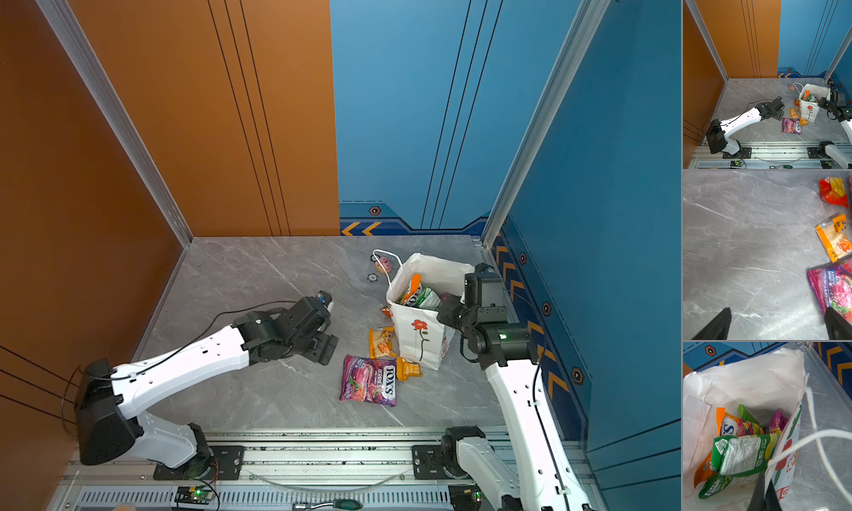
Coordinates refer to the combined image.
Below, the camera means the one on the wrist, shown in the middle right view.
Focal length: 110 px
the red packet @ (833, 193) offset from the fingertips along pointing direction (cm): 24.2
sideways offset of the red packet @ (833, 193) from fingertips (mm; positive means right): 143
